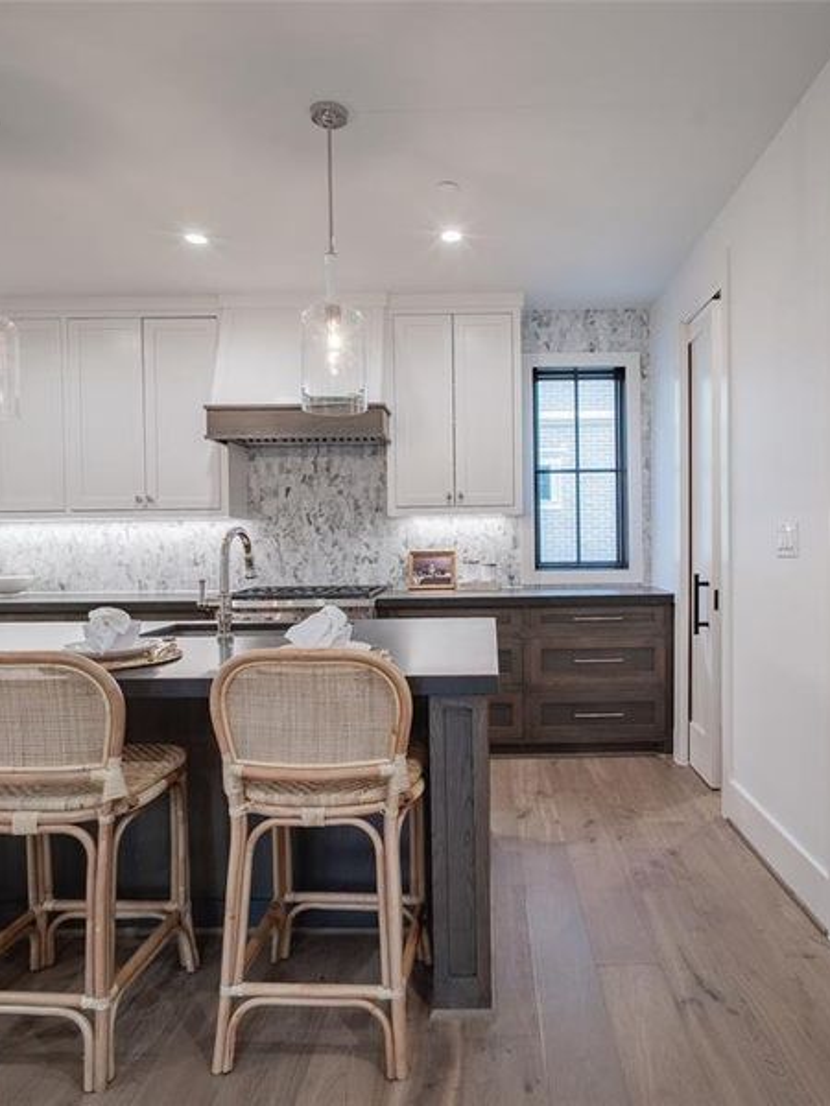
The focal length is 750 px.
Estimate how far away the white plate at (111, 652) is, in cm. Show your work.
Endpoints: (65, 648), (154, 647)
True span ≈ 24.4 cm
Span in the image = √((154 − 65)² + (648 − 647)²) = 89 px
Distance from the camera = focal length × true span / span in the image = 750 × 24.4 / 89 = 205.6 cm
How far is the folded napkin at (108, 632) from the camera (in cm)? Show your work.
Endpoints: (83, 629), (139, 629)
True span ≈ 15.7 cm
Span in the image = 139 − 83 = 56 px
Distance from the camera = focal length × true span / span in the image = 750 × 15.7 / 56 = 210.3 cm
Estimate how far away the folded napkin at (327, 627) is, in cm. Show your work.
Endpoints: (289, 644), (369, 645)
True span ≈ 21.8 cm
Span in the image = √((369 − 289)² + (645 − 644)²) = 80 px
Distance from the camera = focal length × true span / span in the image = 750 × 21.8 / 80 = 204.4 cm
